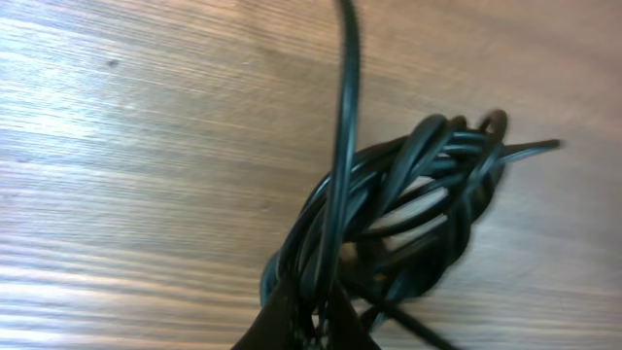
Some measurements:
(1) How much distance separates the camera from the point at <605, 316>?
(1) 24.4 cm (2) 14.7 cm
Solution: 1
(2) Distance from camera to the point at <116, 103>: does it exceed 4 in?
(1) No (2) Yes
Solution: 2
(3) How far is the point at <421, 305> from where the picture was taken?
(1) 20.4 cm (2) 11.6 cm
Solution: 1
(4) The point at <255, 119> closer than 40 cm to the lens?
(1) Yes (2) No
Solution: 1
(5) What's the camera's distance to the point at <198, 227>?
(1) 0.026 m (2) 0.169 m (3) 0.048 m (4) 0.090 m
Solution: 2
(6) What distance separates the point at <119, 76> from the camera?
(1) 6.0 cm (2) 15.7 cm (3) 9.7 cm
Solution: 2
